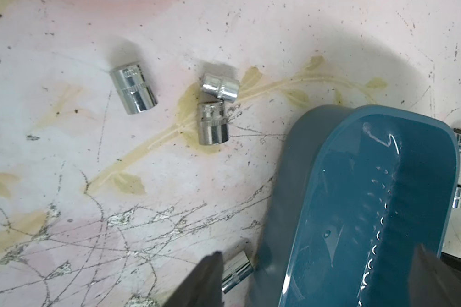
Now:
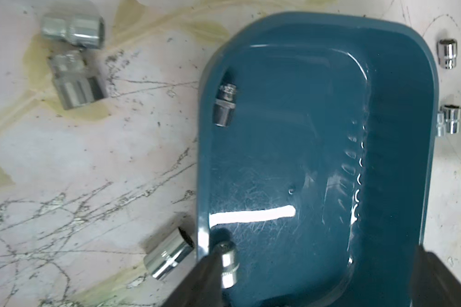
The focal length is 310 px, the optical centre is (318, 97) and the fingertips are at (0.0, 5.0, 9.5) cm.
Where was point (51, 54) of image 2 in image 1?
[198, 101]
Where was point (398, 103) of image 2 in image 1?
[423, 178]
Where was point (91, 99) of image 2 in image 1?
[220, 141]
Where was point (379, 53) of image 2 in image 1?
[415, 137]
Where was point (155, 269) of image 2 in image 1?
[224, 283]
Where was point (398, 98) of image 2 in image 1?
[424, 175]
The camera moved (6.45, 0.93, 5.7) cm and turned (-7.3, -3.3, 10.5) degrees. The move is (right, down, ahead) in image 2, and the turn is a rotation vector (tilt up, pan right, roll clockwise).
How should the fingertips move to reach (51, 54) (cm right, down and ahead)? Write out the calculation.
Match in image 1: (198, 101)
Lens distortion: small
With the camera's turn undone = (198, 101) rotated by (7.3, 3.3, -10.5) degrees = (217, 82)
Shift in x = 217 - 51 = 166 px
Pixels from centre = 217 - 318 = -101 px
Depth = (focal length * move right - pixels from centre * move ahead) / shift = (310 * 6.45 - (-101) * 5.7) / 166 = (1999.5 - (-575.7)) / 166 = 2575.2 / 166 = 15.5 cm
Right of the camera ~ -13.4 cm
Down from the camera ~ -2.0 cm
From the fingertips = (right, down, depth) - fingertips = (-13.4, -2.0, 15.5) - (0.0, 5.0, 9.5) = (-13.4, -7.0, 6.0) cm
Is that point where the fingertips would close? no
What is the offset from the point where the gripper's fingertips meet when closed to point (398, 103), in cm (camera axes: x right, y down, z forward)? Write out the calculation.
Match in image 1: (423, 178)
Lens distortion: small
With the camera's turn undone = (423, 178) rotated by (7.3, 3.3, -10.5) degrees = (450, 117)
Shift in x = 450 - 398 = 52 px
Pixels from centre = 450 - 318 = 132 px
Depth = (focal length * move right - pixels from centre * move ahead) / shift = (310 * 6.45 - 132 * 5.7) / 52 = (1999.5 - 752.4) / 52 = 1247.1 / 52 = 24.0 cm
Right of the camera = (x - centre x) * depth / focal length = (398 - 318) * 24.0 / 310 = 6.2 cm
Down from the camera = (y - centre y) * depth / focal length = (103 - 97) * 24.0 / 310 = 0.5 cm
From the fingertips = (right, down, depth) - fingertips = (6.2, 0.5, 24.0) - (0.0, 5.0, 9.5) = (6.2, -4.5, 14.5) cm
Is that point where the fingertips would close? no
